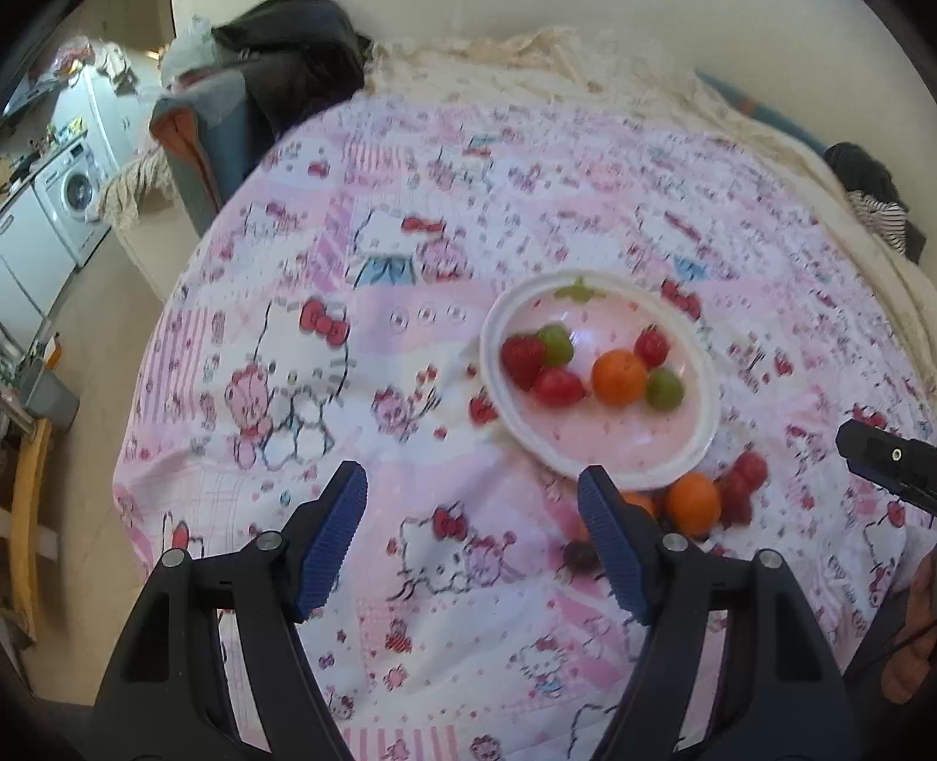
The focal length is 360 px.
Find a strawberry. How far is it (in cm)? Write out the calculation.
Location: (522, 357)
Opposite edges: (509, 378), (535, 335)
Apparent size = sqrt((535 - 509)^2 + (378 - 335)^2) = 50 px
Physical size: about 3.5 cm
Depth = focal length * physical size / apparent size = 360 * 3.5 / 50 = 25.2 cm
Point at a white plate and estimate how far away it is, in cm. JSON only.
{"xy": [700, 445], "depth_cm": 21.9}
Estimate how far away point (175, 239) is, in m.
0.526
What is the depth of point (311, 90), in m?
0.654
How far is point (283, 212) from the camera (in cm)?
30.5
